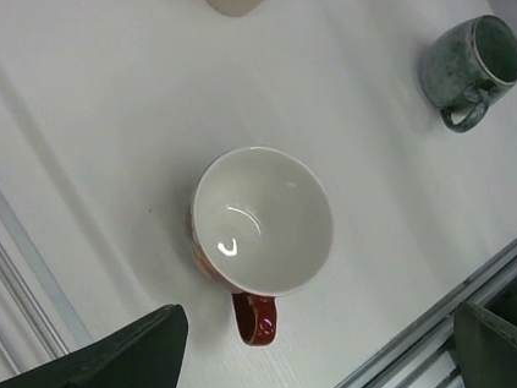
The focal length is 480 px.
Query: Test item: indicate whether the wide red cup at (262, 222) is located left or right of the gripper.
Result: Left
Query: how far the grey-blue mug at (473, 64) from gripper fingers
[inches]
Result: Roughly 17.0 inches
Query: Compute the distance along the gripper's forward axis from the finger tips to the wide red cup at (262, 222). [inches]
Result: Roughly 8.3 inches
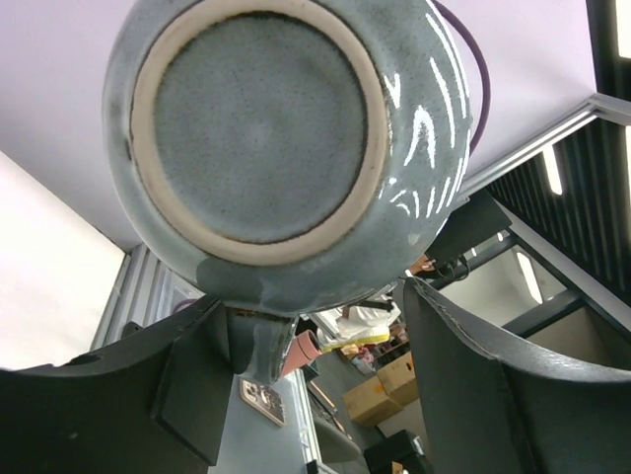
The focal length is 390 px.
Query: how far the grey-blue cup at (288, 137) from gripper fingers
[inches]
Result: Roughly 3.3 inches
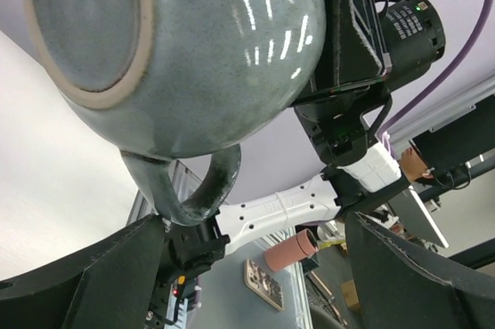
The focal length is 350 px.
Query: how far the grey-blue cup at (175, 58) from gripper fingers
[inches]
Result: Roughly 3.3 inches
